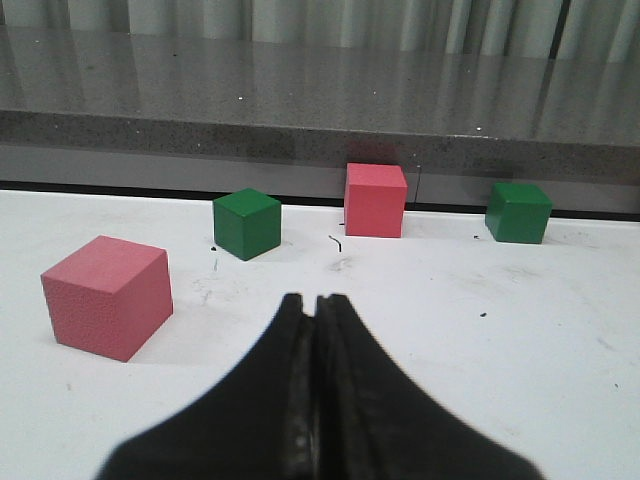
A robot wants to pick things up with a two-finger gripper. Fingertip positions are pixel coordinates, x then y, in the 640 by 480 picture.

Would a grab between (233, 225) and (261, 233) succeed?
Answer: No

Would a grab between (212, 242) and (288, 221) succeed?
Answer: Yes

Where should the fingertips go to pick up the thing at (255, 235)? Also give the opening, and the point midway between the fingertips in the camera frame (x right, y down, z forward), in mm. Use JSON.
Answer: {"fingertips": [[209, 219], [287, 239]], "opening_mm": 88, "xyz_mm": [-73, 11, 484]}

